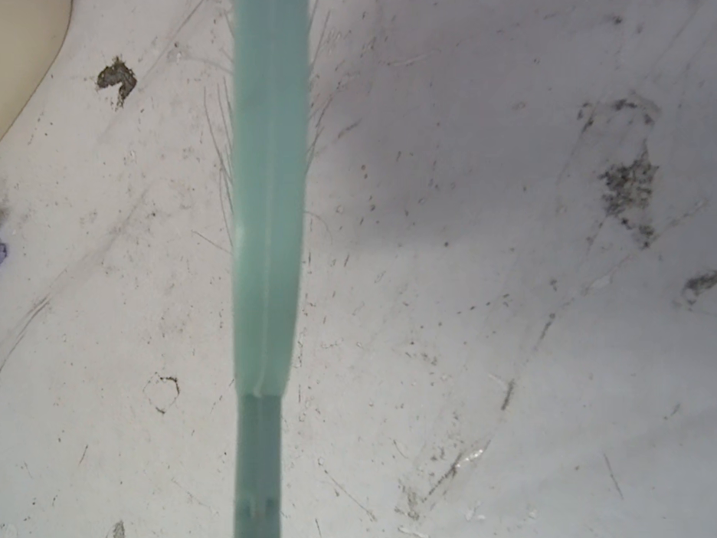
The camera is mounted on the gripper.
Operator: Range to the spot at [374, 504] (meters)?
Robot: It's about 0.212 meters away.
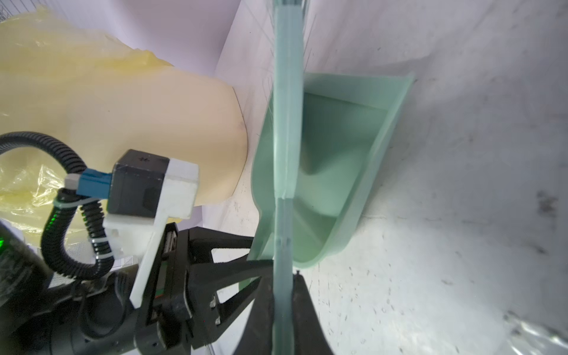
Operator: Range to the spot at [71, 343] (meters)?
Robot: It's about 0.127 meters away.
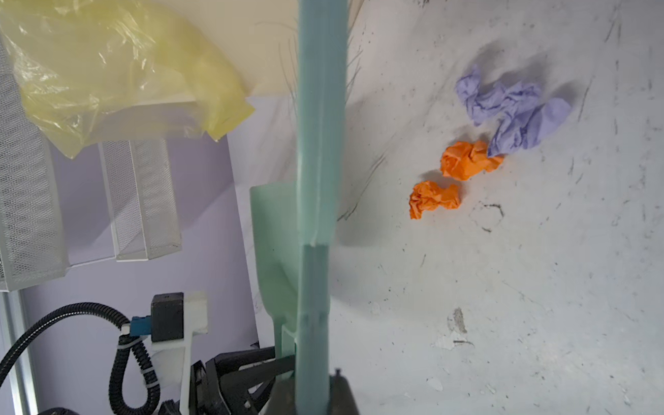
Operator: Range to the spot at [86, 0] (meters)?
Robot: It's about 0.190 meters away.
